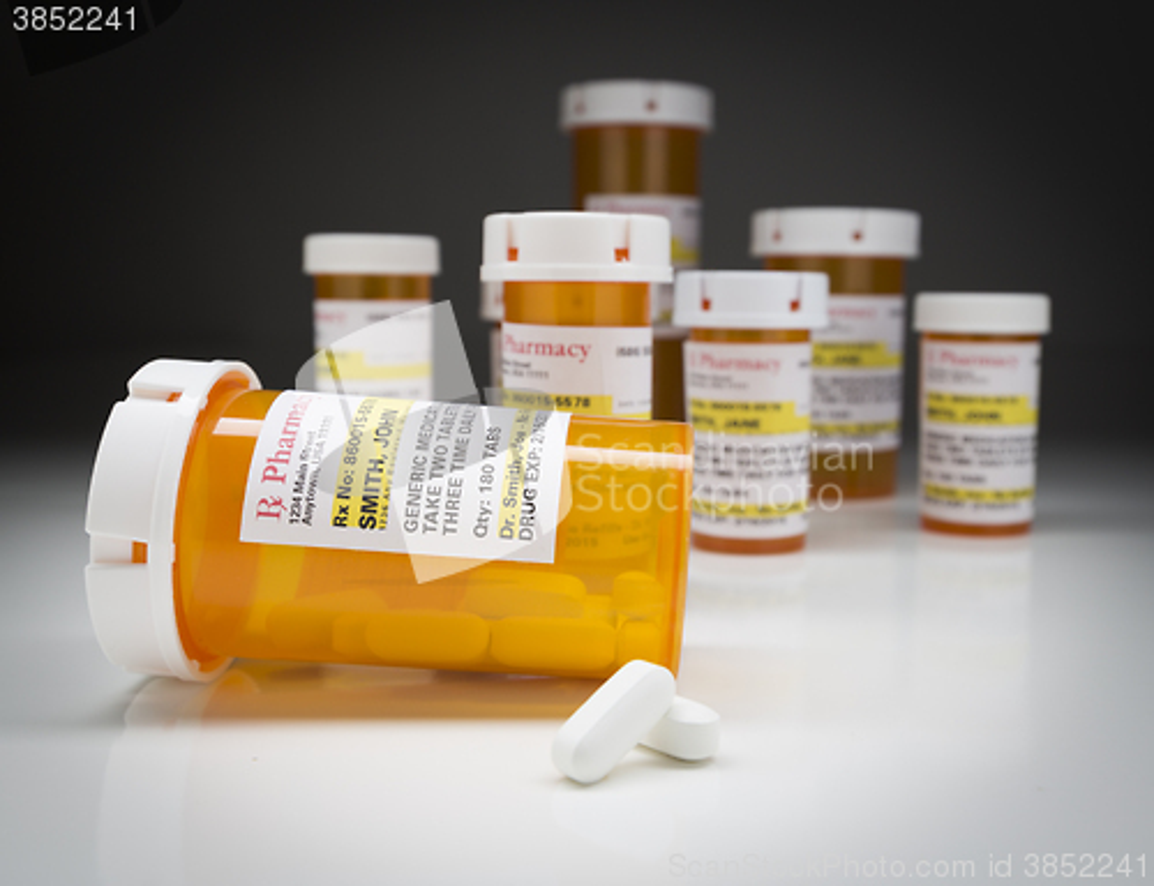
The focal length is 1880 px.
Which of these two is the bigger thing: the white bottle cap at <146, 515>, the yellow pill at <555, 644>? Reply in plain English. For the white bottle cap at <146, 515> versus the yellow pill at <555, 644>, the larger object is the white bottle cap.
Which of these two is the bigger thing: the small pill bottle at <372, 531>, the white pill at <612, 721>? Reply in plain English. For the small pill bottle at <372, 531> versus the white pill at <612, 721>, the larger object is the small pill bottle.
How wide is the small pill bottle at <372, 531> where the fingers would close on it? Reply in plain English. To grasp the small pill bottle at <372, 531>, the gripper must open about 3.6 cm.
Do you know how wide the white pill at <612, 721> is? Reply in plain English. The physical width of the white pill at <612, 721> comes out to 0.8 cm.
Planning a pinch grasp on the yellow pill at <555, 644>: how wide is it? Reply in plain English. The physical width of the yellow pill at <555, 644> comes out to 0.7 cm.
